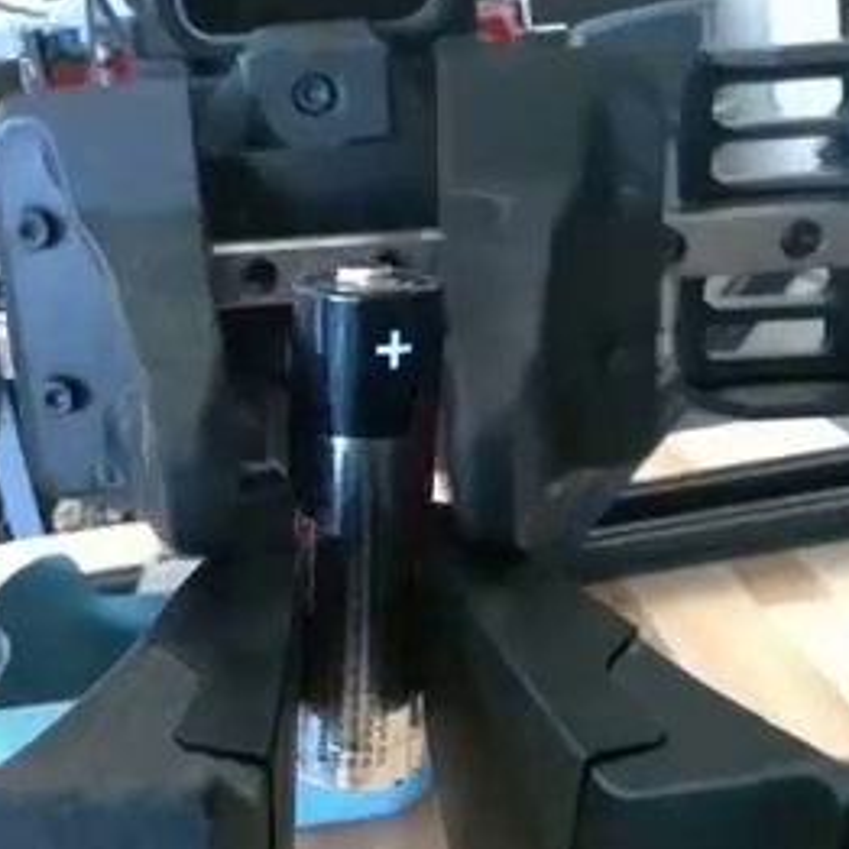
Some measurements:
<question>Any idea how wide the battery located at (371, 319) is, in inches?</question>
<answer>0.5 in</answer>
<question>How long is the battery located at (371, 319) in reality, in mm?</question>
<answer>50 mm</answer>
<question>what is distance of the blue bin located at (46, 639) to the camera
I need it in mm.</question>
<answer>501 mm</answer>
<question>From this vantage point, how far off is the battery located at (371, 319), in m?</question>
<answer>0.090 m</answer>
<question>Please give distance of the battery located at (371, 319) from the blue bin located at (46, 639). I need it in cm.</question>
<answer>44.6 cm</answer>
